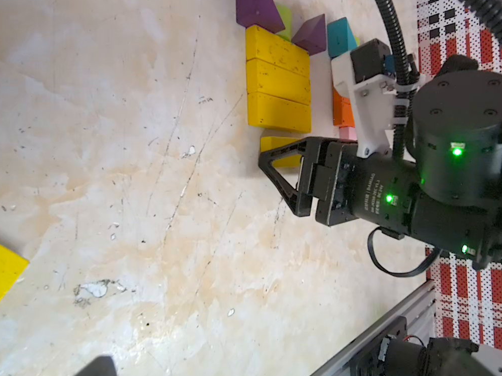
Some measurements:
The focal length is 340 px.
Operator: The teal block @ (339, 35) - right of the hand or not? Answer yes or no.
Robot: yes
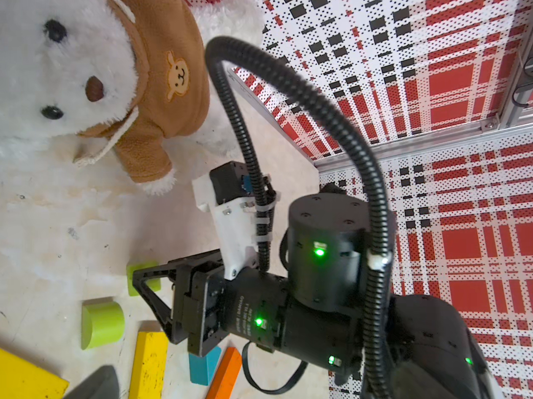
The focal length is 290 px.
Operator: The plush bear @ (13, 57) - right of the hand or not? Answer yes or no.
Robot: no
